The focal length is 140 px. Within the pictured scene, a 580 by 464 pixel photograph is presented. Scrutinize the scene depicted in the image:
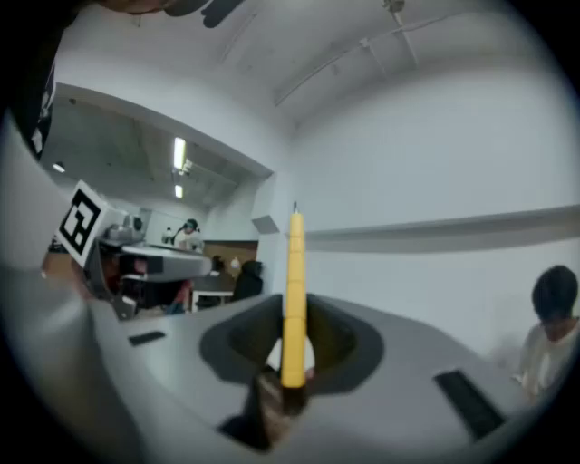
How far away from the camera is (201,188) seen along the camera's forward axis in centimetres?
440.4

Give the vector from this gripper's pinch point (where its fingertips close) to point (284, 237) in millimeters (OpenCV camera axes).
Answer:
(-76, 36, 1173)

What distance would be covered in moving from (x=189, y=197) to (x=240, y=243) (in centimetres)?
478.0

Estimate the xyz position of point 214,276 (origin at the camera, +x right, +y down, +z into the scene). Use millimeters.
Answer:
(-1220, 752, 1878)

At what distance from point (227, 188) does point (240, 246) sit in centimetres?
230.3

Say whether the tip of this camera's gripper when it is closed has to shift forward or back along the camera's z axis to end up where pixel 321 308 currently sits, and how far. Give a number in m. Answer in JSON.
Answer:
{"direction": "back", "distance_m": 0.022}

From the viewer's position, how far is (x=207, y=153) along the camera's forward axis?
2582 millimetres

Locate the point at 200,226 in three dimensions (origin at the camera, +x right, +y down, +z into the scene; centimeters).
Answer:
(-423.0, -11.0, 555.1)

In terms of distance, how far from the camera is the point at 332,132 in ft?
3.617

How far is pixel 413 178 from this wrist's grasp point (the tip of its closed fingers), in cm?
84.1

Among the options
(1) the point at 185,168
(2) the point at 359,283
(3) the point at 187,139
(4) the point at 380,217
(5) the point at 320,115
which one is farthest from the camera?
(1) the point at 185,168

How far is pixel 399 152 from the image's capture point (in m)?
0.626

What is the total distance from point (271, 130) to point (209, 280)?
2.082 meters

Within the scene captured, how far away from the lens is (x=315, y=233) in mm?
1085

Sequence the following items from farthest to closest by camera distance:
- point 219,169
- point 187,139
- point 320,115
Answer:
point 219,169
point 320,115
point 187,139

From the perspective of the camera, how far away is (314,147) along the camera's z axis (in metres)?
1.232

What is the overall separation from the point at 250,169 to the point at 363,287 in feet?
4.835

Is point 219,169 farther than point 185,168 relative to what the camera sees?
Yes

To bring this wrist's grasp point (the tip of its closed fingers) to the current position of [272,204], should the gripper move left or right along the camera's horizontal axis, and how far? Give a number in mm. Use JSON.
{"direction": "left", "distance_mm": 179}

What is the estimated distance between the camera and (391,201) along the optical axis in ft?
2.053

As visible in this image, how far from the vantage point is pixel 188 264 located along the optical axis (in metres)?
0.131

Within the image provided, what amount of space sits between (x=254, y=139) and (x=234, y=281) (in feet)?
6.292

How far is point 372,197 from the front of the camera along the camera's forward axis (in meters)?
0.715

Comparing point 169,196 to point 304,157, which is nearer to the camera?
point 304,157

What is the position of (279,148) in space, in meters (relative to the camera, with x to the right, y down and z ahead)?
(-0.153, -0.921, 1.423)

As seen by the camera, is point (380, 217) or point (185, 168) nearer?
point (380, 217)

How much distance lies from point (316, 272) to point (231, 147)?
4.238ft
